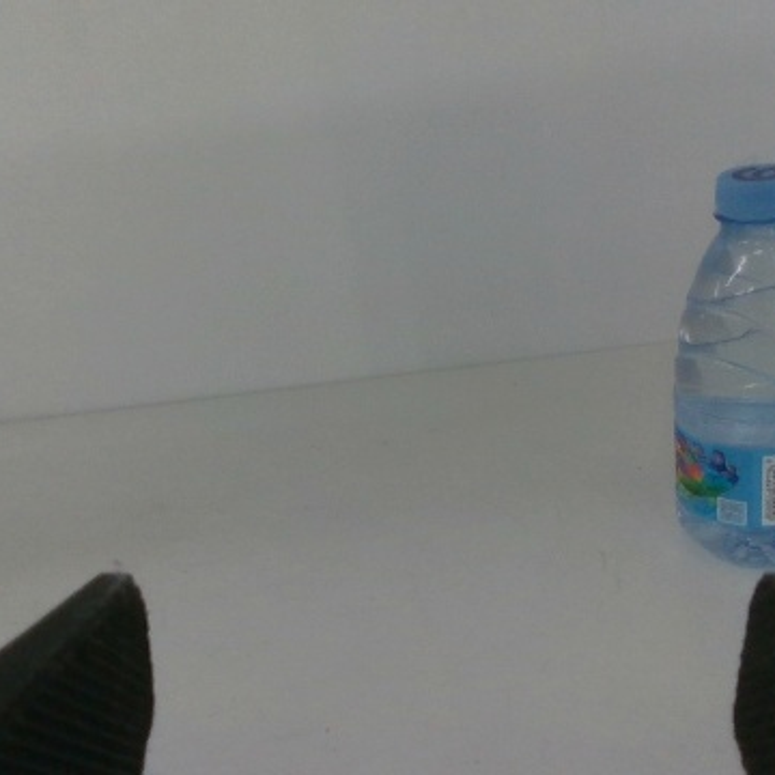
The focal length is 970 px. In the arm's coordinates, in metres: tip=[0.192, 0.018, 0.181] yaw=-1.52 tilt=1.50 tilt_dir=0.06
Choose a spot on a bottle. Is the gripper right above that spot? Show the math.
Bottle: at (761, 388)
Spot straight below the gripper: below the picture
Offset right in the picture ≈ 0.124 m
Offset up in the picture ≈ 0.253 m
Picture right, in the arm's axes = (cos(yaw), sin(yaw)) = (cos(-1.52), sin(-1.52)) = (0.051, -0.999)
Picture up, in the arm's axes = (-sin(yaw), cos(yaw)) = (0.999, 0.051)
Move = offset right × picture right + offset up × picture up = 0.124 × (0.051, -0.999) + 0.253 × (0.999, 0.051) = (0.259, -0.111) m
New position = tip + move = (0.192, 0.018) + (0.259, -0.111) = (0.451, -0.093) m
Length of the move = √(0.259² + (-0.111)²) = 0.282 m
Lined up (within 0.02 m)? 0.282 ≥ 0.02, so no
